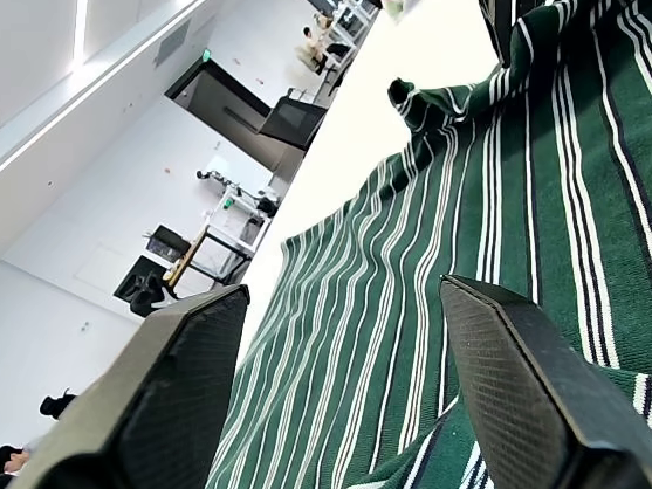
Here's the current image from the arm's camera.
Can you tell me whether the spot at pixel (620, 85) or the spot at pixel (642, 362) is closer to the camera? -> The spot at pixel (642, 362)
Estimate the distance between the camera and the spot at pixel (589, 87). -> 189 millimeters
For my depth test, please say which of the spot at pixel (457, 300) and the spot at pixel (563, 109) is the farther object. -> The spot at pixel (563, 109)
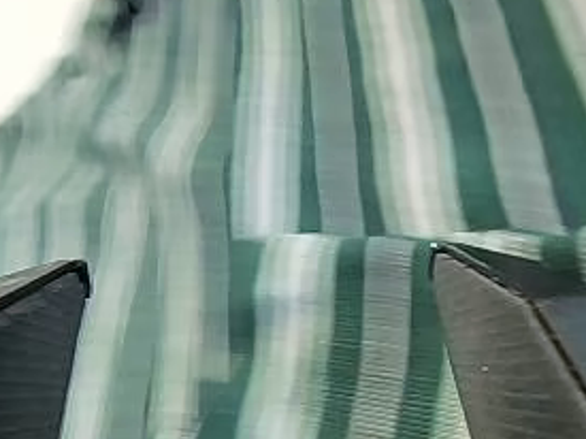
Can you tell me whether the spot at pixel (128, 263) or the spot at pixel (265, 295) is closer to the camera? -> The spot at pixel (265, 295)
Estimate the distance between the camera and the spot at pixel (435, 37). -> 146 millimeters
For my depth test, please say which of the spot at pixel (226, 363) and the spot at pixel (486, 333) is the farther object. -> The spot at pixel (226, 363)
